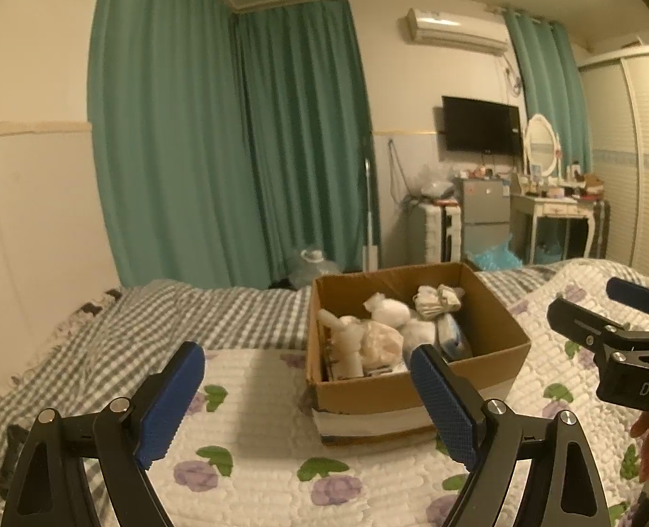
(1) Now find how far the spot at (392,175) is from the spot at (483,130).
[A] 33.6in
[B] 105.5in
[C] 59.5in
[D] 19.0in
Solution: A
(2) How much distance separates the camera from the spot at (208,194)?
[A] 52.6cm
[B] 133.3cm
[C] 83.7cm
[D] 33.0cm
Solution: B
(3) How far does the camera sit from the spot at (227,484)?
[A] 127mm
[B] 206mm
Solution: B
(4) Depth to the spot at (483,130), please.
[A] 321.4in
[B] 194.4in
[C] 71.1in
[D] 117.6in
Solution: C
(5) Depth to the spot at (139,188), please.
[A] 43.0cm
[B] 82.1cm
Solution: B
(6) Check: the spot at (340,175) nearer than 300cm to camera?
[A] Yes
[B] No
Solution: A
